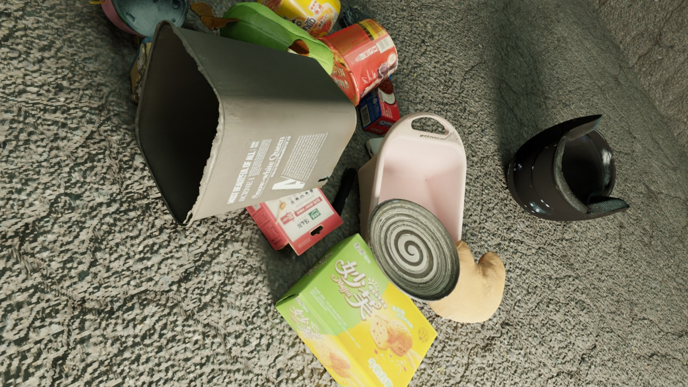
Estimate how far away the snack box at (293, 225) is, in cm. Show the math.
Edge pixels: (264, 236), (324, 194)
Physical size ≈ 11.1 cm
Apparent size = sqrt((324 - 264)^2 + (236 - 194)^2) = 73 px
Focal length ≈ 490 px
Depth = focal length * physical size / apparent size = 490 * 11.1 / 73 = 74.5 cm
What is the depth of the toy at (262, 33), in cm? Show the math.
Edge pixels: (190, 4), (333, 55)
Physical size ≈ 23.9 cm
Apparent size = sqrt((333 - 190)^2 + (55 - 4)^2) = 152 px
Depth = focal length * physical size / apparent size = 490 * 23.9 / 152 = 77.0 cm
